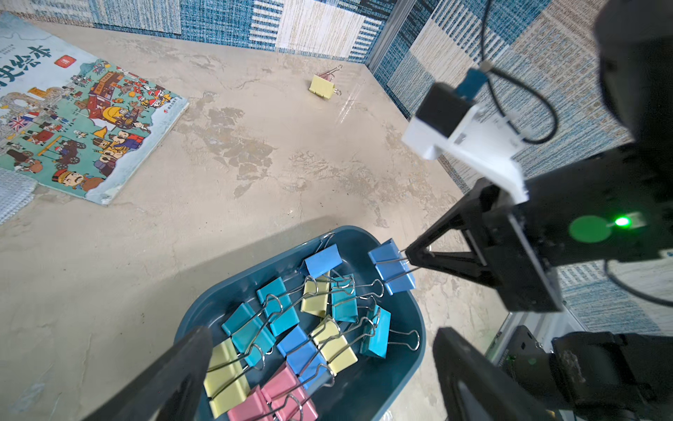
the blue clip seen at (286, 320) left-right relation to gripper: Left.
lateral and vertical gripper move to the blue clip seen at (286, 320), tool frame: Left: 4.3 cm, then down: 13.3 cm.
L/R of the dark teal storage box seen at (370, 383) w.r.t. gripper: Right.
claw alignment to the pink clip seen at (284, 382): Left: 4.0 cm, then down: 15.7 cm.
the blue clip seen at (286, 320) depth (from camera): 25.5 cm.
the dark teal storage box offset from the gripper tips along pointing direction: 8.6 cm.
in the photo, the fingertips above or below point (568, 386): Above.
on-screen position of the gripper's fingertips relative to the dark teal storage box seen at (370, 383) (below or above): Above.
